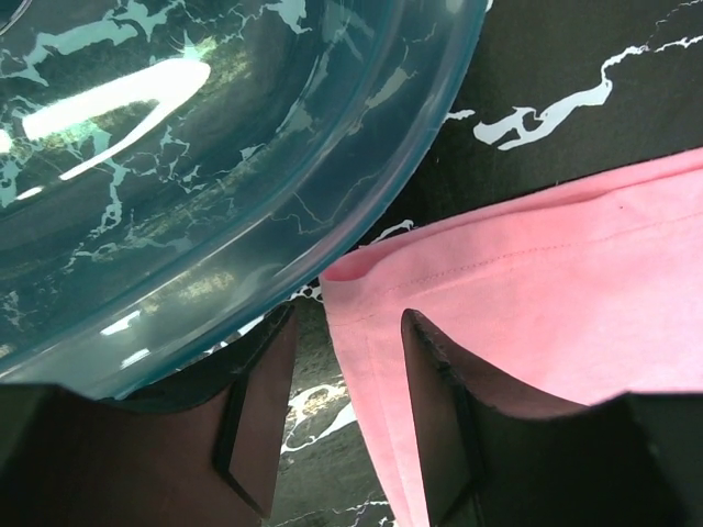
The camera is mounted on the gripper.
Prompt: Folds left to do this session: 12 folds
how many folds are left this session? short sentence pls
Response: There are 12 folds left to do this session.

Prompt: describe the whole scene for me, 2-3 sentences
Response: A wrist or gripper camera looks down at a black marble-patterned surface with white veining. A see-through bluish plastic item with a curved rim fills the upper left, and a folded pink cloth lies on the right. Two dark gripper fingers come in from the bottom, close to a corner of the cloth.

Prompt: Along the viewing direction, how far away is the blue tub located at (221,164), in cm? Return JSON.
Response: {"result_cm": 14.4}

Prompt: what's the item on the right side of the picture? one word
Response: Cloth

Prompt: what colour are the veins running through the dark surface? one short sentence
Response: The veins are white.

